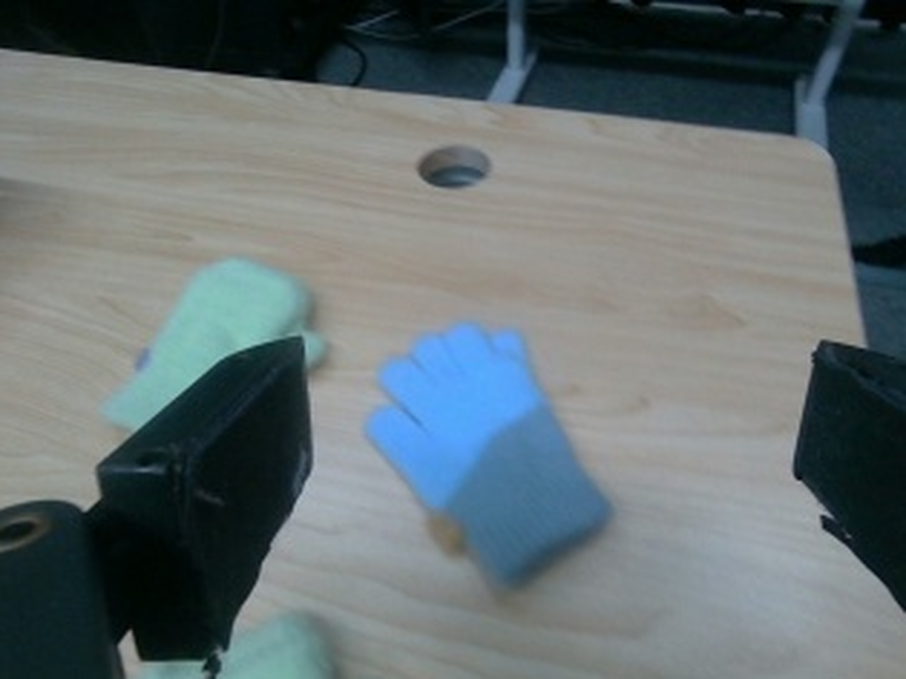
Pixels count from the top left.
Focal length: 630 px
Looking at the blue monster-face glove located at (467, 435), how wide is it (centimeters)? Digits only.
7.0

